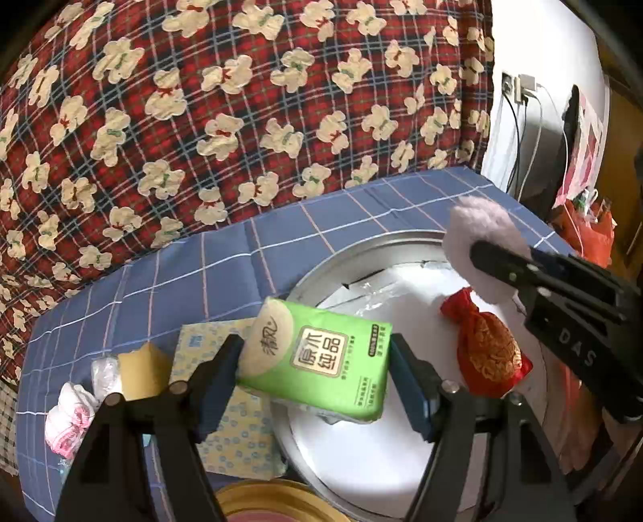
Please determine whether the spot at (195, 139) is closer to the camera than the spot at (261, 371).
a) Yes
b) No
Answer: b
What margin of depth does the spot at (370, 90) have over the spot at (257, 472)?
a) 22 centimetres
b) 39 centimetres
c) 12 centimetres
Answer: a
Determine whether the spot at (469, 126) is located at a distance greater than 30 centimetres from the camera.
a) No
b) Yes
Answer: b
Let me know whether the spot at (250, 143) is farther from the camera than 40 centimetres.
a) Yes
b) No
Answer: b
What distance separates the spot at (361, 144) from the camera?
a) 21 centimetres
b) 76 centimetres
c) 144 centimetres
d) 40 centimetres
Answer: d
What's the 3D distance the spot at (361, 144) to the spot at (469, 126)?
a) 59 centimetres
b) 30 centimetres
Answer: b
